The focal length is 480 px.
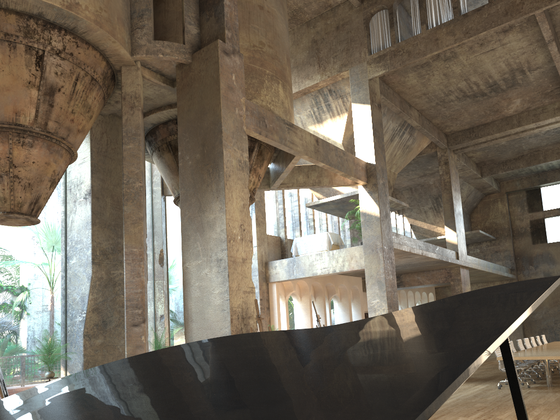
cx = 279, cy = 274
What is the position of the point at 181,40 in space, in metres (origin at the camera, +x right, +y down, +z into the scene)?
(-2.09, -4.97, 10.18)

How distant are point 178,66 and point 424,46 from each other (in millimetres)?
7666

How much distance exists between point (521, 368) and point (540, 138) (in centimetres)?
1416

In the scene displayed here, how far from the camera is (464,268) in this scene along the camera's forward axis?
1972cm

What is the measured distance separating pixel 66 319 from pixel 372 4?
478 inches

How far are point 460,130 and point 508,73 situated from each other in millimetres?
4339

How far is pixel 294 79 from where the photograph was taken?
15.8 meters

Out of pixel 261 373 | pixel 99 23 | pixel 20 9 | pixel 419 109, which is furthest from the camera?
pixel 419 109

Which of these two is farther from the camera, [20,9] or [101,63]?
[101,63]

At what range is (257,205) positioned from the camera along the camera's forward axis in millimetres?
16606

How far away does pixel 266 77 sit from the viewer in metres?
10.7

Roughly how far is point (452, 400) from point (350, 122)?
9.84m

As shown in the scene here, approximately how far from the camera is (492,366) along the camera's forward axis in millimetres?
17136

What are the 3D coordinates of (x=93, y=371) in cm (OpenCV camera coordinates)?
(-50, 26, 128)

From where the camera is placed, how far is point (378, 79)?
48.1 feet

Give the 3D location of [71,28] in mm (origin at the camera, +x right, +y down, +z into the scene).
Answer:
(-3180, -3762, 7326)

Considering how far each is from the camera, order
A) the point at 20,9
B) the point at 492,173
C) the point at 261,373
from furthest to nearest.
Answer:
1. the point at 492,173
2. the point at 20,9
3. the point at 261,373

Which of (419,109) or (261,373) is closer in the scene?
(261,373)

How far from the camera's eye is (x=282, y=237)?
17.5 meters

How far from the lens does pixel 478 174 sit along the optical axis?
935 inches

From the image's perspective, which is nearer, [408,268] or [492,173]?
[408,268]

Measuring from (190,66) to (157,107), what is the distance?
2.03 meters

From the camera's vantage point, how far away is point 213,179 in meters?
7.88
